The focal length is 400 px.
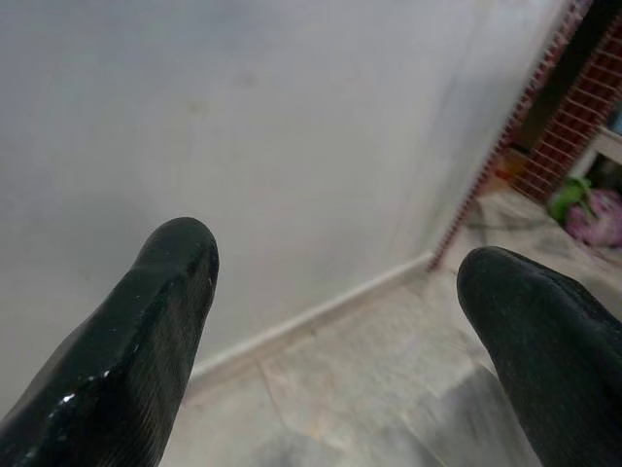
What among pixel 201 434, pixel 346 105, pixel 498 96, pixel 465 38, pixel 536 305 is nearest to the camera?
pixel 536 305

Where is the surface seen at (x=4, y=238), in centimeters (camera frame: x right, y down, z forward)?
(-32.5, 0.5, 41.1)

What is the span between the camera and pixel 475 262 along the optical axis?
9.9 cm

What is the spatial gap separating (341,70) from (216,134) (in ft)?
0.67

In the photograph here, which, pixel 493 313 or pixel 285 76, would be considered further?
pixel 285 76

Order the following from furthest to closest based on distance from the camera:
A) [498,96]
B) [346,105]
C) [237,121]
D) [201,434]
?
1. [498,96]
2. [201,434]
3. [346,105]
4. [237,121]

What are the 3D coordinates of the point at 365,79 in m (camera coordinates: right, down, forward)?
(0.079, -0.236, 0.600)

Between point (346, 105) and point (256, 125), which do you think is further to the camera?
point (346, 105)

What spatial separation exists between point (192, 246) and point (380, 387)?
95.6cm

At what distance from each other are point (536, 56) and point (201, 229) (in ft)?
3.46

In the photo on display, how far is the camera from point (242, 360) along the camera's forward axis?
88.3 cm

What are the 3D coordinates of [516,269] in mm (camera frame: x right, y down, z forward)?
(44, 8, 86)

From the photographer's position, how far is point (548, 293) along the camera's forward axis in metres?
0.07

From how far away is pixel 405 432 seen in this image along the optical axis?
884 millimetres

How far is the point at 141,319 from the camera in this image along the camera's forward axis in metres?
0.06

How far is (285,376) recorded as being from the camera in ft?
3.02

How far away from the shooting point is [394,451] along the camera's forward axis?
849 millimetres

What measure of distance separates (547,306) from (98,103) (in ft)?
1.41

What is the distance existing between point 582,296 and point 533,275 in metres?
0.01

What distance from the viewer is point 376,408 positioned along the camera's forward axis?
0.91 m

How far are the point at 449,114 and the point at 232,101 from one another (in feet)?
1.74

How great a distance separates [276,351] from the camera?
955 millimetres

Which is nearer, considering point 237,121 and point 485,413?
point 237,121
